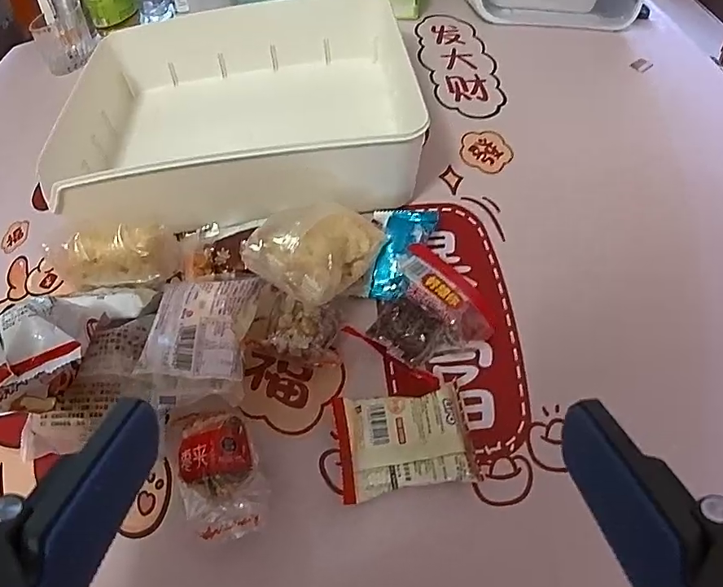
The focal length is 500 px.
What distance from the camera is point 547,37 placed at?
1.795 ft

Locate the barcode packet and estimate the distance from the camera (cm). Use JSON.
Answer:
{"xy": [405, 443], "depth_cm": 29.2}

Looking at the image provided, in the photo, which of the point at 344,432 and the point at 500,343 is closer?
the point at 344,432

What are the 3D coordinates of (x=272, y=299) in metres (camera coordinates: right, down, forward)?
(-0.060, 0.004, 0.332)

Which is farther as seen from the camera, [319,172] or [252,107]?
[252,107]

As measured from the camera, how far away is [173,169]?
1.076 feet

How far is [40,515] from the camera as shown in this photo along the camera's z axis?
6.6 centimetres

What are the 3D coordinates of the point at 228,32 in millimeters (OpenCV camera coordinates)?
(-144, -278, 468)

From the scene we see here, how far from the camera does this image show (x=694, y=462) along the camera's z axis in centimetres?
28.1

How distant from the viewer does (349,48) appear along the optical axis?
50.4 centimetres

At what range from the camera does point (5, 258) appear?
399 mm

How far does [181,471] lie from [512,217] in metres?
0.31

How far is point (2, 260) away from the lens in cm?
39.8

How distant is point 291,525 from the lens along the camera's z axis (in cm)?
28.1

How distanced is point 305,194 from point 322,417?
0.17 m

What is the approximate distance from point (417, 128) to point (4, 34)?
2.02 meters

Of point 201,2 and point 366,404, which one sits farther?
point 201,2

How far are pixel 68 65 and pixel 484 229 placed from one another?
1.997ft
